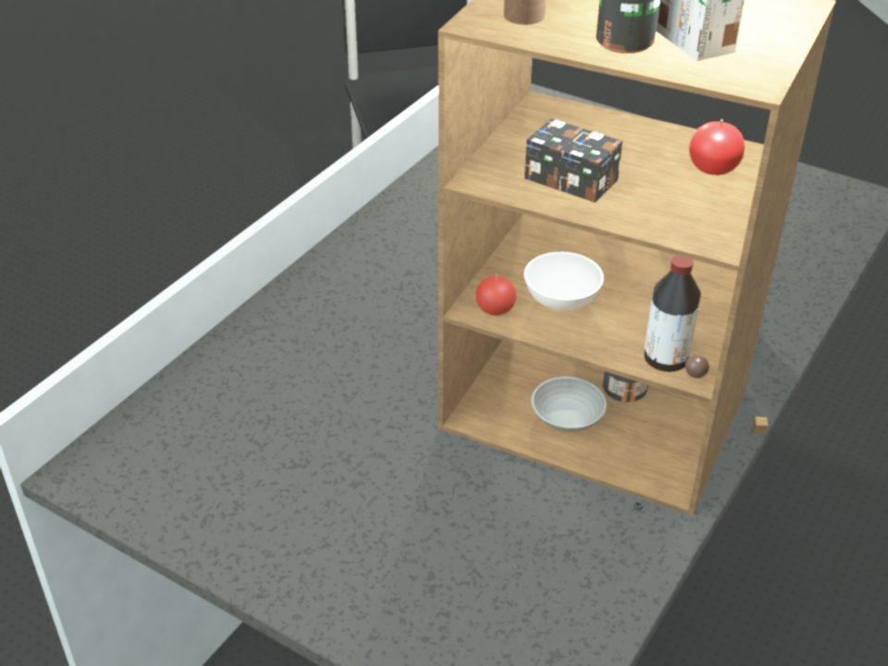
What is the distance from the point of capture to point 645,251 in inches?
75.58

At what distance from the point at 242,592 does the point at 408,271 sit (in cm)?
80.6

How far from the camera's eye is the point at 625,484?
6.026 feet

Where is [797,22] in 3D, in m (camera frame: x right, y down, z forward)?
(0.460, -0.403, 1.510)

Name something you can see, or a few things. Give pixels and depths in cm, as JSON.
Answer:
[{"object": "bowl", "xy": [563, 280], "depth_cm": 184.2}, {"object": "ball", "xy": [696, 366], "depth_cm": 165.7}]

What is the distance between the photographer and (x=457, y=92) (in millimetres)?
1580

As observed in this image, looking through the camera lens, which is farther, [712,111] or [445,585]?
[712,111]

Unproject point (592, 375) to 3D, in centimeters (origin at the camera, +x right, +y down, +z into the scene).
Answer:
(26.0, 7.4, 203.5)

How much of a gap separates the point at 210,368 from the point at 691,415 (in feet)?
2.75

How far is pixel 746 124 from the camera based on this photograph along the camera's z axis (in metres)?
4.38

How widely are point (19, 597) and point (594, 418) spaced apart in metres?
1.52

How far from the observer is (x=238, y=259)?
7.012 feet

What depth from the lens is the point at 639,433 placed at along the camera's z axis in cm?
192.4

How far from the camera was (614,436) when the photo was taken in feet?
6.30

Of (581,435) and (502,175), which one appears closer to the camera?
(502,175)

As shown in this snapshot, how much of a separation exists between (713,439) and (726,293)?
24.0cm

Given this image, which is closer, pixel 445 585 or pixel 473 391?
pixel 445 585

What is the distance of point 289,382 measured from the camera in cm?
202.9
